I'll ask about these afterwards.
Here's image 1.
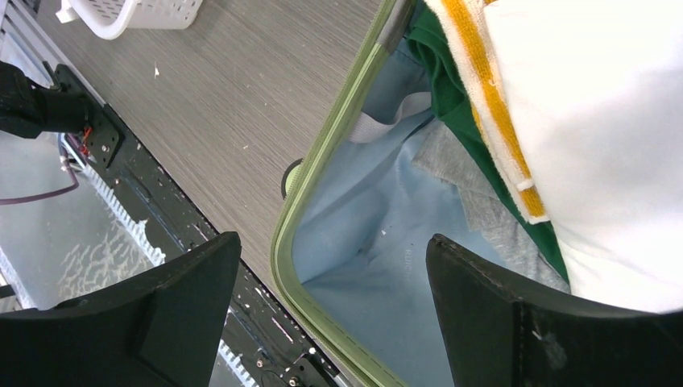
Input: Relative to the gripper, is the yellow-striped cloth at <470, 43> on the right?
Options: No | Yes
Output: Yes
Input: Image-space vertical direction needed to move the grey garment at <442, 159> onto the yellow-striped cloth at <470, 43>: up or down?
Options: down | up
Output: up
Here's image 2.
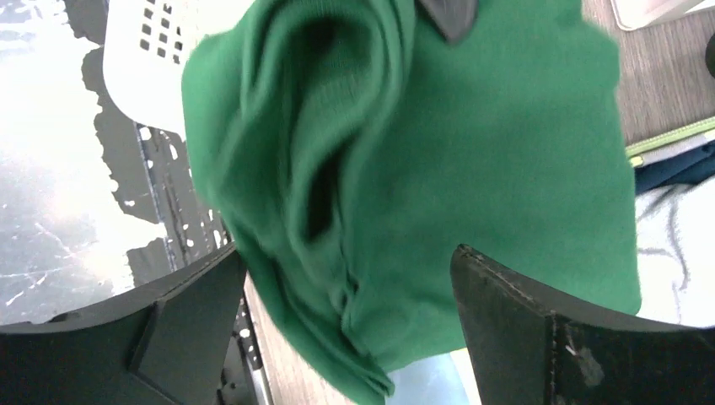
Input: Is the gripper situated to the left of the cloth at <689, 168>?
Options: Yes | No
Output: Yes
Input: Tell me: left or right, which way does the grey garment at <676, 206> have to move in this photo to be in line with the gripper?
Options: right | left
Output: left
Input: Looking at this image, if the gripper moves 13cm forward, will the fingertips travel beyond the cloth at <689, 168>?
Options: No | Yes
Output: Yes
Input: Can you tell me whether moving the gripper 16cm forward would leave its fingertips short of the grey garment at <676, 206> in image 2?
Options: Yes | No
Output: No
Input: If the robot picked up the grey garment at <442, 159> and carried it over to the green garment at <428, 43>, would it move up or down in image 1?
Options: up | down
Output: up
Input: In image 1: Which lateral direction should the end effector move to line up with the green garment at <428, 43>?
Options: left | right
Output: right
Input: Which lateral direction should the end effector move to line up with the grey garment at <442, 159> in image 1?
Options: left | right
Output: right
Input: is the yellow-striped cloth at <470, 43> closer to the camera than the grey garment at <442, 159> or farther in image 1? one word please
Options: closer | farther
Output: closer
